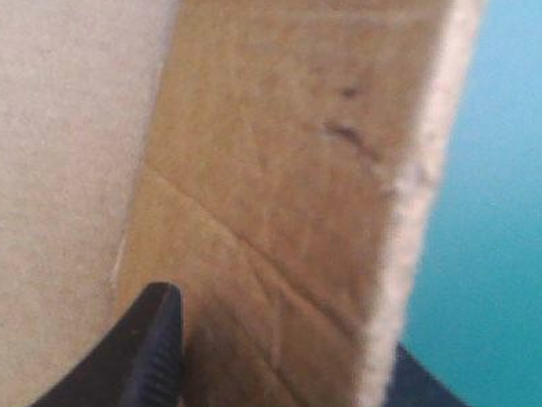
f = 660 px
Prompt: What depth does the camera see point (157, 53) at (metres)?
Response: About 0.171 meters

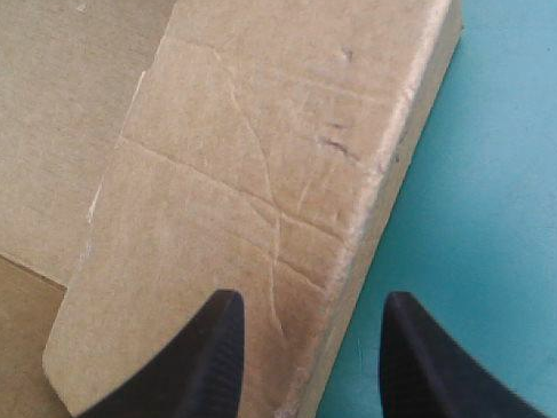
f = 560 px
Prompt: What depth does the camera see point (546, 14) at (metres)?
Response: About 0.227 meters

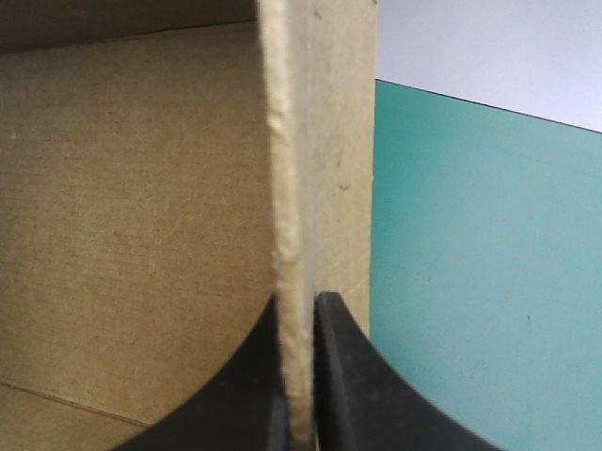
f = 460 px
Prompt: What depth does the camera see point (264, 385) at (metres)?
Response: About 0.076 meters

